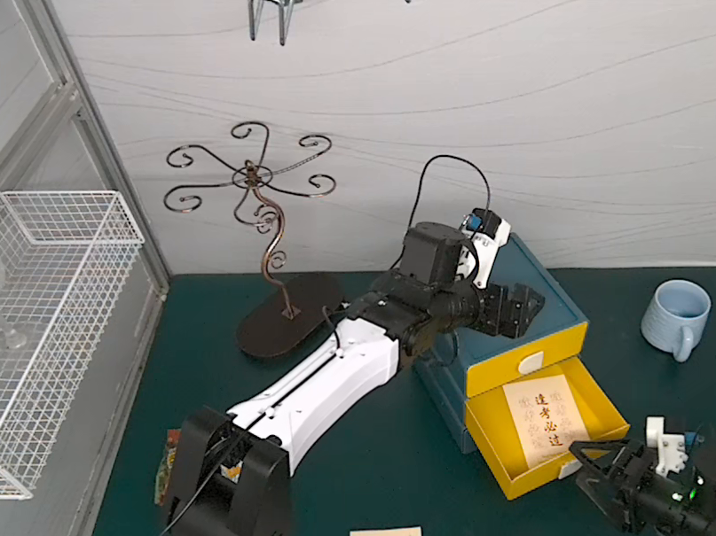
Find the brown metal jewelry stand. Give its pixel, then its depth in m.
(282, 327), 1.130 m
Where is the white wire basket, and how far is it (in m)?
(13, 305), 0.685 m
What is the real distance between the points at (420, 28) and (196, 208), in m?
0.400
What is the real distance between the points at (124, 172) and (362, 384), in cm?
71.8
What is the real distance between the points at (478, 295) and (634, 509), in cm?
31.2
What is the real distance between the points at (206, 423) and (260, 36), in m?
0.484
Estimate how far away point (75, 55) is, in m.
0.927
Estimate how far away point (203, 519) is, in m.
0.523
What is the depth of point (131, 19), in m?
0.895
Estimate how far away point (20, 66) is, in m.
0.882
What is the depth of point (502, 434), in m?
0.935
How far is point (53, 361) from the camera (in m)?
0.641
